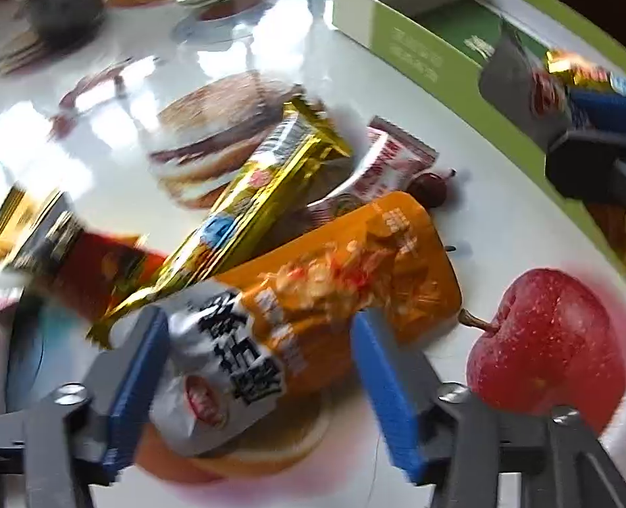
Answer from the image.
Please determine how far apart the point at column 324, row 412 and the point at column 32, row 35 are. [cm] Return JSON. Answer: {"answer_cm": 35.5}
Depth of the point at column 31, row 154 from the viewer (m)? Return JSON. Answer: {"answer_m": 0.183}
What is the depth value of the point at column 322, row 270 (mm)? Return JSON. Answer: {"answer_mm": 129}
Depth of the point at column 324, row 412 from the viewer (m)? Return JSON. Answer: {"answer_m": 0.134}
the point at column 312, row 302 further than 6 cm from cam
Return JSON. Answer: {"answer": true}
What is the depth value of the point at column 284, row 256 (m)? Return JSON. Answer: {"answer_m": 0.133}
